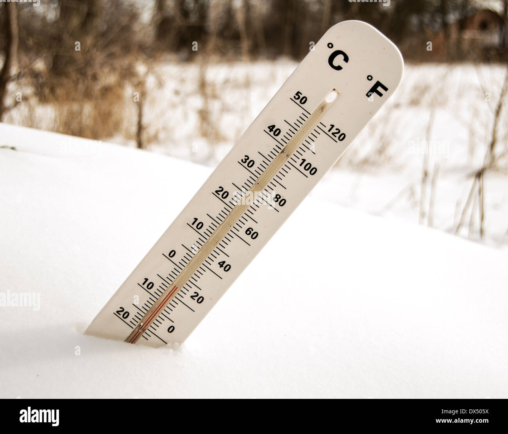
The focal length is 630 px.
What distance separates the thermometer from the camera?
26.1cm
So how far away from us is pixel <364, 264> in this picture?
31.5cm
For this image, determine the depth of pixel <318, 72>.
25.4cm
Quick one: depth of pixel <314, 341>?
27.7cm
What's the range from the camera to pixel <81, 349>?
26.4cm
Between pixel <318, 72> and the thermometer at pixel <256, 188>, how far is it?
5.3cm
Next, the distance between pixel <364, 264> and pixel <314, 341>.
5.7cm
